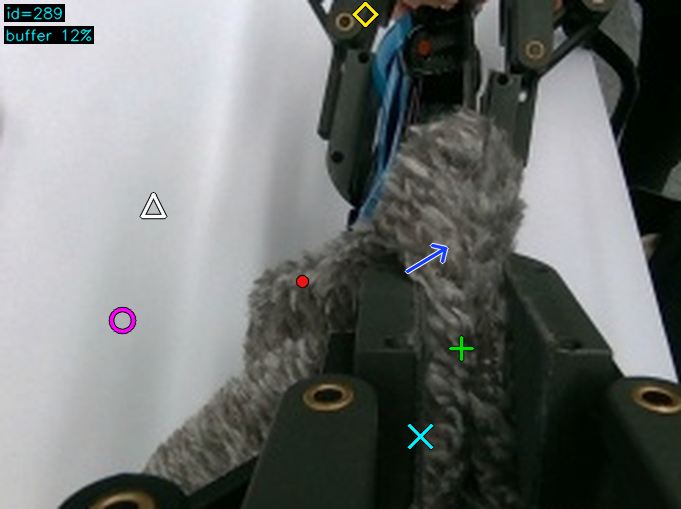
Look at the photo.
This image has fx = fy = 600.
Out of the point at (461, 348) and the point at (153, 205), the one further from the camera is the point at (153, 205).
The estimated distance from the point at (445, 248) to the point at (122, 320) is 19.1 cm.
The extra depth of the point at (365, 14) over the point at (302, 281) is 4.6 cm.
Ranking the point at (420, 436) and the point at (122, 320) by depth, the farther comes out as the point at (122, 320).
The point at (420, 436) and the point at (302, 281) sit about 4.3 cm from each other.
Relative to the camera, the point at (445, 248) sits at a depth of 9.3 cm.
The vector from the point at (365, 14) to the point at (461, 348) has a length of 10.8 cm.
